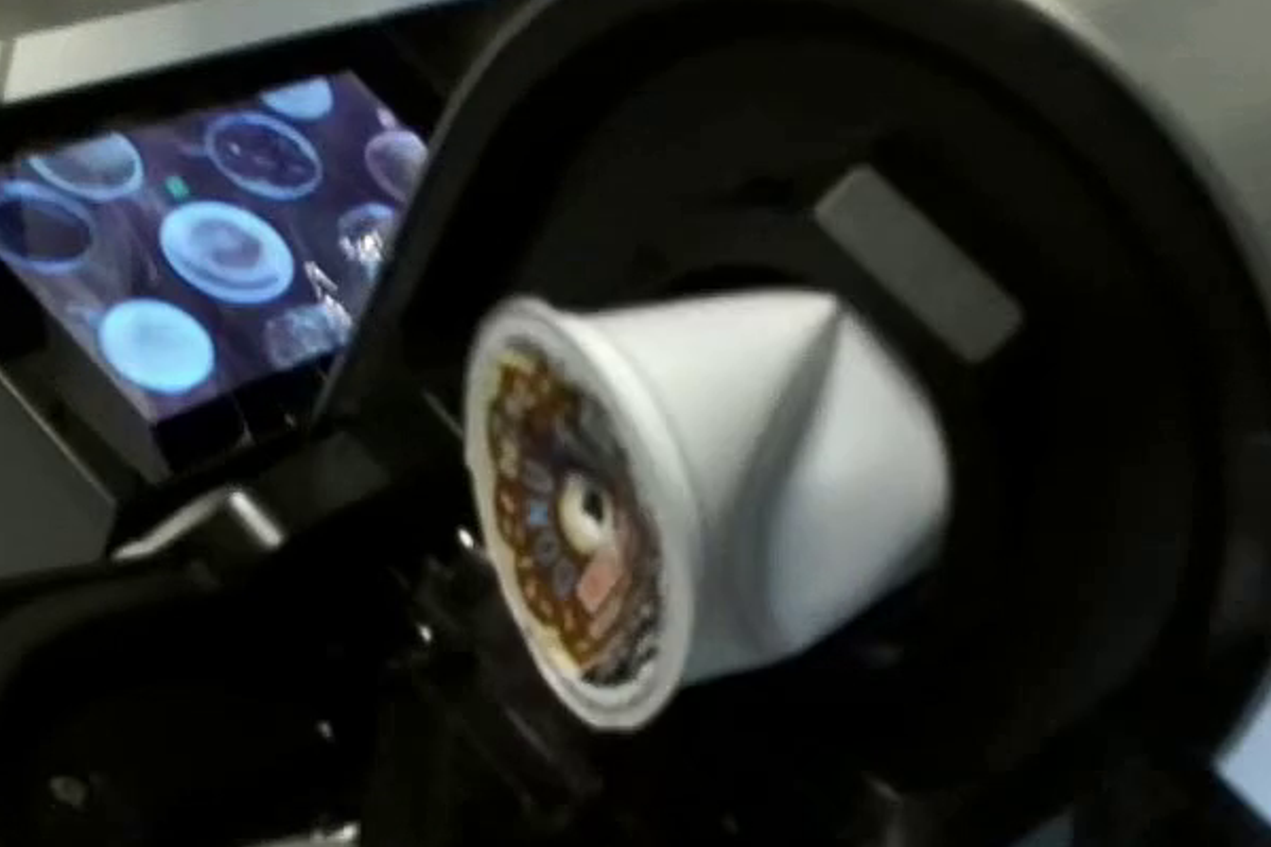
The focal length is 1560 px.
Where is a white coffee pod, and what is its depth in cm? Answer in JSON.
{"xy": [703, 434], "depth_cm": 15.1}
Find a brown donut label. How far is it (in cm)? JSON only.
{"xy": [571, 525], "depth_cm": 16.9}
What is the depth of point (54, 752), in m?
0.181
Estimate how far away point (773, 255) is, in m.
0.171
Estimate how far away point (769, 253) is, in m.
0.172
